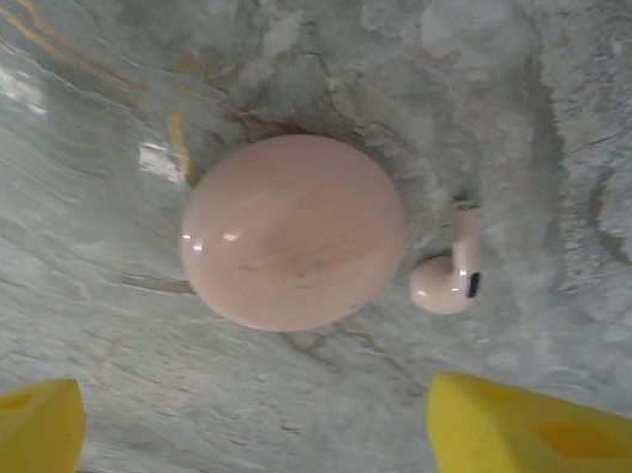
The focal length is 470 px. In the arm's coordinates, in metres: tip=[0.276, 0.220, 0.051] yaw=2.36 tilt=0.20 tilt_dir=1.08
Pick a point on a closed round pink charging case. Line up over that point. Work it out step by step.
Closed round pink charging case: at (293, 232)
Where the gripper would land: (248, 321)
Gap right in the image ≈ 0.009 m
Gap up in the image ≈ 0.026 m
Image right, in the arm's axes = (cos(yaw), sin(yaw)) = (cos(2.36), sin(2.36)) = (-0.710, 0.704)
Image up, in the arm's axes = (-sin(yaw), cos(yaw)) = (-0.704, -0.710)
Move = gap right × image right + gap up × image up = 0.009 × (-0.710, 0.704) + 0.026 × (-0.704, -0.710) = (-0.025, -0.012) m
Target = tip + move = (0.276, 0.220) + (-0.025, -0.012) = (0.251, 0.208) m
Length of the move = √((-0.025)² + (-0.012)²) = 0.028 m
Lined up before moving (within 0.02 m)? 0.028 ≥ 0.02, so no
